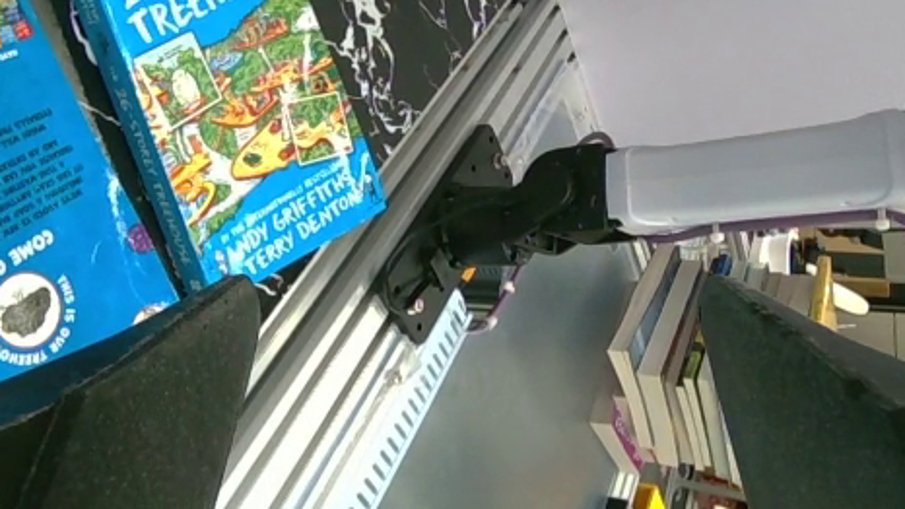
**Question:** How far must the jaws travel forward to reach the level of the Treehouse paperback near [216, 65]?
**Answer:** about 22.6 centimetres

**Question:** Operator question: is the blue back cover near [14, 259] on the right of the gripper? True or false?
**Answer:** false

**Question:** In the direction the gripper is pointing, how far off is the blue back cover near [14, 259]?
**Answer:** about 8.6 centimetres

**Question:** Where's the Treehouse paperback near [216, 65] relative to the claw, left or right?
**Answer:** left

